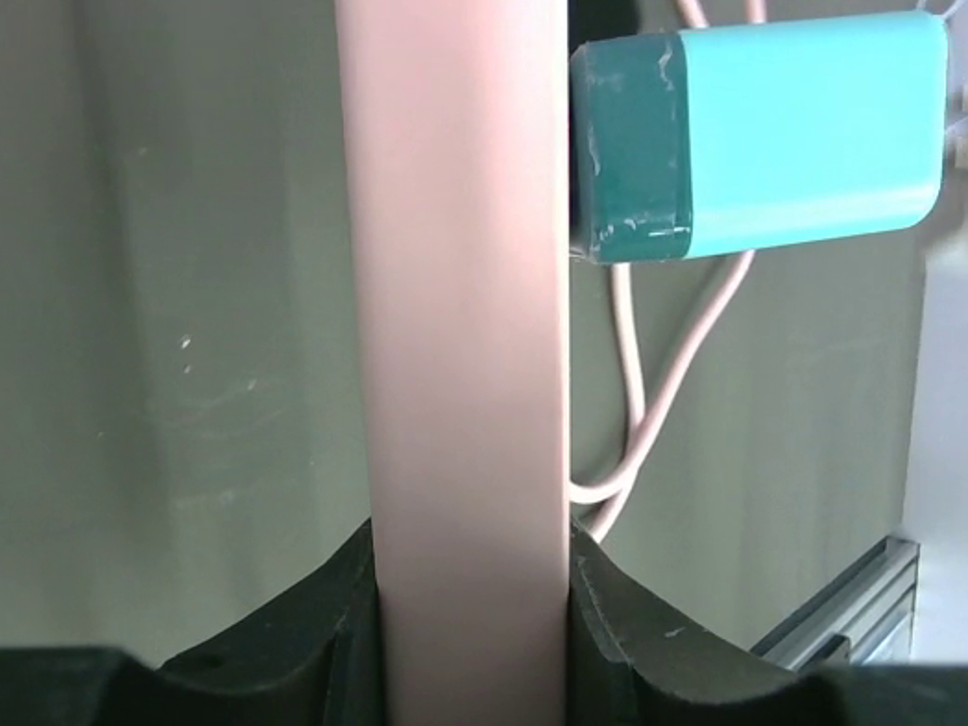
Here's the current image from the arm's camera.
**Question:** Length of the teal rectangular adapter? Give it in centimeters. Round it. Digits only.
**Answer:** 5

**Question:** How far off is the teal rectangular adapter from whoever took this picture? Give it in centimeters. Round it. Digits only.
**Answer:** 8

**Question:** how wide is the teal rectangular adapter, more than 5 centimeters?
**Answer:** No.

**Question:** What distance separates the long pink plastic power strip at pixel (x=460, y=359) from the teal rectangular adapter at pixel (x=774, y=128)? Give it in centimeters. Round it. Digits only.
**Answer:** 5

